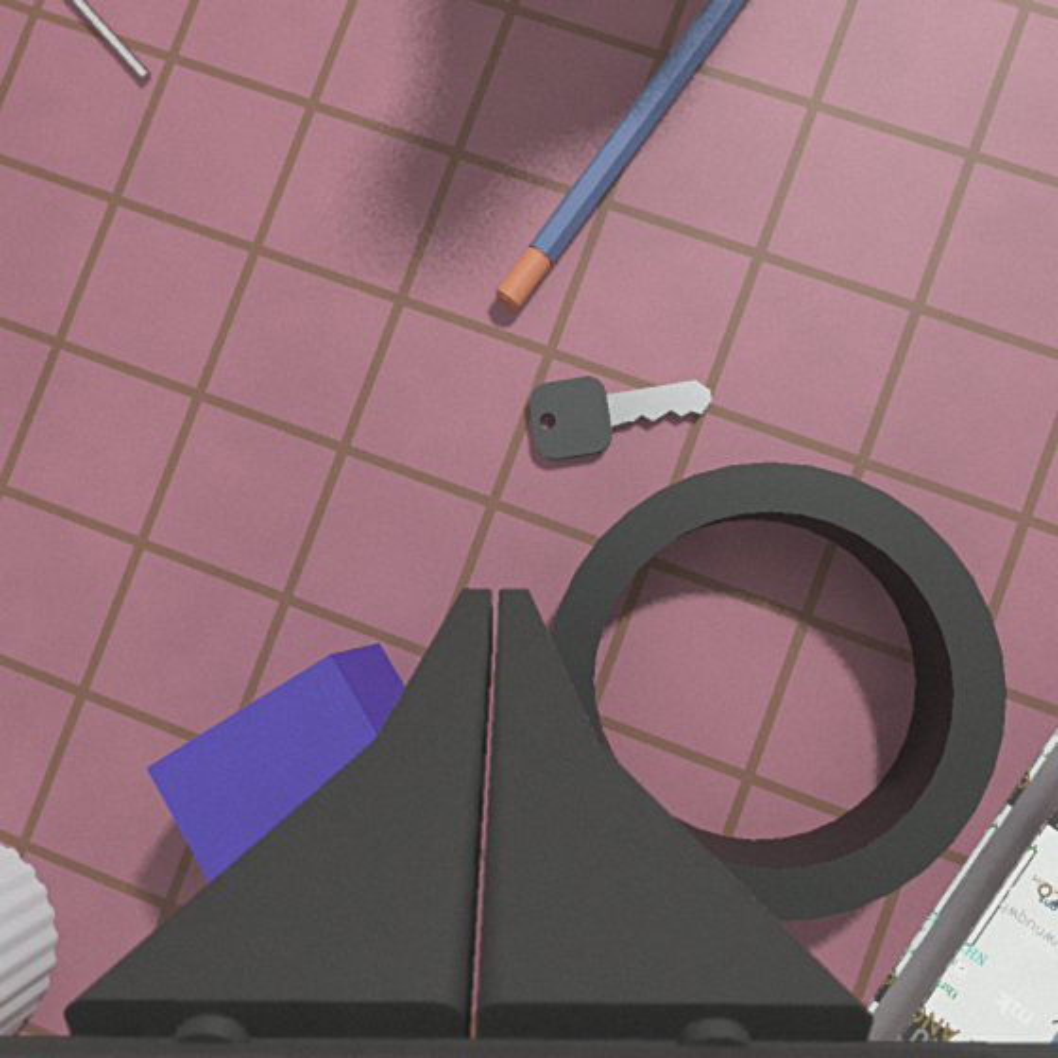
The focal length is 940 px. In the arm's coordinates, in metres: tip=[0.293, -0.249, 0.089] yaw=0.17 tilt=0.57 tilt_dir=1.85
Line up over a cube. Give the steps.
Cube: pixel (274, 752)
Spot straight below the gripper: (539, 606)
Error right in the picture ≈ -0.051 m
Error up in the picture ≈ -0.029 m
Picture right, in the arm's axes = (cos(yaw), sin(yaw)) = (cos(0.17), sin(0.17)) = (0.986, 0.169)
Picture up, in the arm's axes = (-sin(yaw), cos(yaw)) = (-0.169, 0.986)
Move = error right × picture right + error up × picture up = -0.051 × (0.986, 0.169) + (-0.029) × (-0.169, 0.986) = (-0.045, -0.037) m
Goal = tip + move = (0.293, -0.249) + (-0.045, -0.037) = (0.248, -0.286) m
Length of the move = √((-0.045)² + (-0.037)²) = 0.058 m
Lined up before moving (within 0.02 m)? 0.058 ≥ 0.02, so no
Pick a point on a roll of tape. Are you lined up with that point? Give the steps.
Roll of tape: pixel (941, 656)
Spot straight below the gripper: (539, 606)
Error right in the picture ≈ 0.089 m
Error up in the picture ≈ -0.009 m
Picture right, in the arm's axes = (cos(yaw), sin(yaw)) = (cos(0.17), sin(0.17)) = (0.986, 0.169)
Picture up, in the arm's axes = (-sin(yaw), cos(yaw)) = (-0.169, 0.986)
Move = error right × picture right + error up × picture up = 0.089 × (0.986, 0.169) + (-0.009) × (-0.169, 0.986) = (0.089, 0.006) m
Goal = tip + move = (0.293, -0.249) + (0.089, 0.006) = (0.382, -0.243) m
Length of the move = √(0.089² + 0.006²) = 0.089 m
Lined up (within 0.02 m)? 0.089 ≥ 0.02, so no
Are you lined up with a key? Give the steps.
Key: pixel (601, 412)
Spot straight below the gripper: (539, 606)
Error right in the picture ≈ 0.015 m
Error up in the picture ≈ 0.047 m
Picture right, in the arm's axes = (cos(yaw), sin(yaw)) = (cos(0.17), sin(0.17)) = (0.986, 0.169)
Picture up, in the arm's axes = (-sin(yaw), cos(yaw)) = (-0.169, 0.986)
Move = error right × picture right + error up × picture up = 0.015 × (0.986, 0.169) + 0.047 × (-0.169, 0.986) = (0.007, 0.049) m
Goal = tip + move = (0.293, -0.249) + (0.007, 0.049) = (0.300, -0.200) m
Length of the move = √(0.007² + 0.049²) = 0.049 m
Lined up (within 0.02 m)? 0.049 ≥ 0.02, so no
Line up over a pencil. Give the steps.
Pencil: pixel (614, 152)
Spot straight below the gripper: (539, 606)
Error right in the picture ≈ 0.018 m
Error up in the picture ≈ 0.112 m
Picture right, in the arm's axes = (cos(yaw), sin(yaw)) = (cos(0.17), sin(0.17)) = (0.986, 0.169)
Picture up, in the arm's axes = (-sin(yaw), cos(yaw)) = (-0.169, 0.986)
Move = error right × picture right + error up × picture up = 0.018 × (0.986, 0.169) + 0.112 × (-0.169, 0.986) = (-0.001, 0.113) m
Goal = tip + move = (0.293, -0.249) + (-0.001, 0.113) = (0.292, -0.136) m
Length of the move = √((-0.001)² + 0.113²) = 0.113 m
Lined up before moving (within 0.02 m)? 0.113 ≥ 0.02, so no
